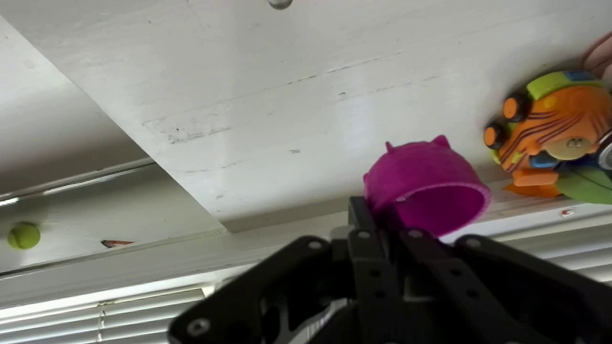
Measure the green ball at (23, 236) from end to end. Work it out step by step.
Actual span ~ 6.8 cm
Edges: (23, 221), (23, 250)
Span in the image = 250 - 221 = 29 px
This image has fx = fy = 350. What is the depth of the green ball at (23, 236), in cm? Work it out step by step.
Distance = focal length * actual span / span in the image = 350 * 6.8 / 29 = 82.1 cm
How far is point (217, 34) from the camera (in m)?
0.277
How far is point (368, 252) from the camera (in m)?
0.115
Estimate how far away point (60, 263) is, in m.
0.599
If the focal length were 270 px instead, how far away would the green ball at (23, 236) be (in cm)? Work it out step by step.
Distance = focal length * actual span / span in the image = 270 * 6.8 / 29 = 63.3 cm
